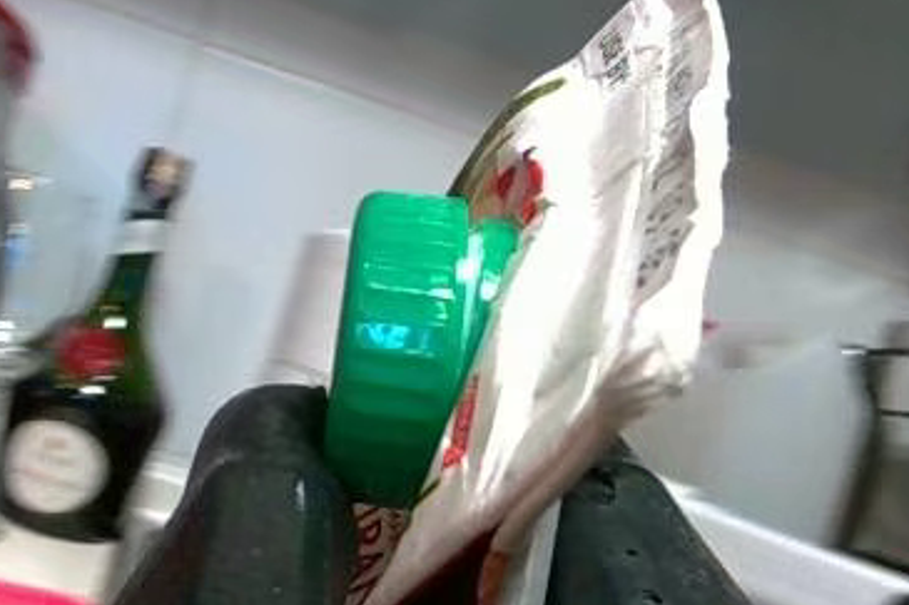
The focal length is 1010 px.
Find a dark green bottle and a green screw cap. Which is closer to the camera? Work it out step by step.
Dark green bottle: at (88, 412), depth: about 55.2 cm
Green screw cap: at (419, 272), depth: about 7.9 cm
Compare the depths: 7.9 < 55.2
Closer to the camera: green screw cap
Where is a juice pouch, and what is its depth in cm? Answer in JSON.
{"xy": [603, 160], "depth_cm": 7.9}
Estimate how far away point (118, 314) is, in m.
0.572
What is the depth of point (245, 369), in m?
0.670
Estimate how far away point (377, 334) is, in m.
0.077
